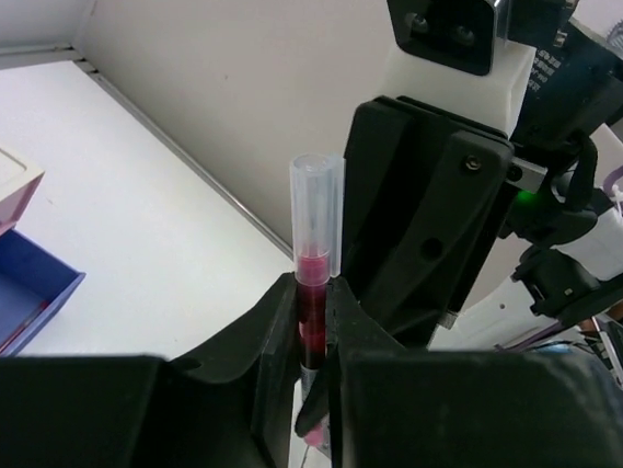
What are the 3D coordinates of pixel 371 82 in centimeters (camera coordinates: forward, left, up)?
(75.6, -10.8, 26.9)

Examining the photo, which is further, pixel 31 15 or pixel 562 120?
pixel 31 15

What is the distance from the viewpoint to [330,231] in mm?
122

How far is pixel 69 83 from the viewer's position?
2.415 feet

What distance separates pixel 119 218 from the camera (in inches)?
24.89

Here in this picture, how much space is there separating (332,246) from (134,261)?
0.54m

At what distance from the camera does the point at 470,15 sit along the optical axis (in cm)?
14.0

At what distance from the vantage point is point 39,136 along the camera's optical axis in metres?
0.63

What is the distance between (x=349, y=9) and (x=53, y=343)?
0.64 metres

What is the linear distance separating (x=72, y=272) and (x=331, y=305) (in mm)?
433

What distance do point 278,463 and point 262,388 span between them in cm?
3.4

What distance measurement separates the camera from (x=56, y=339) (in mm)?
475

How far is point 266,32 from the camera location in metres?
0.76

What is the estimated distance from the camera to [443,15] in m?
0.15

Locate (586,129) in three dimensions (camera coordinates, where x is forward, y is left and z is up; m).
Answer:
(0.222, -0.148, 0.056)

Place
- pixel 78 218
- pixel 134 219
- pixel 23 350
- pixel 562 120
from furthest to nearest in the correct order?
pixel 134 219 → pixel 78 218 → pixel 23 350 → pixel 562 120

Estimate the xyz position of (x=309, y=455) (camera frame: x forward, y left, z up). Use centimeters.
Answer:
(59.0, 0.3, -30.5)

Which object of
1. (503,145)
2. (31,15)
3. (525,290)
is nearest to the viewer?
(503,145)

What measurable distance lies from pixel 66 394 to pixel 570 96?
234 millimetres

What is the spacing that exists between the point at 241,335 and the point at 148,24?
878 mm

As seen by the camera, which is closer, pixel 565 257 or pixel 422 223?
pixel 422 223

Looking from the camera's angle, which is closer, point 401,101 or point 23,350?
point 401,101

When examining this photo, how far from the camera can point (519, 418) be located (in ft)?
0.10
